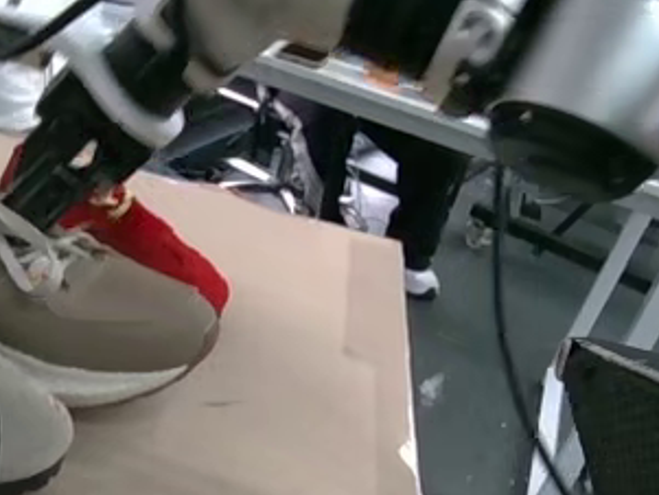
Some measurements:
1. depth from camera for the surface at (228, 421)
roughly 421 mm
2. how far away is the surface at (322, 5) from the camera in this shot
roughly 362 mm
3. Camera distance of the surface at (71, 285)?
roughly 381 mm
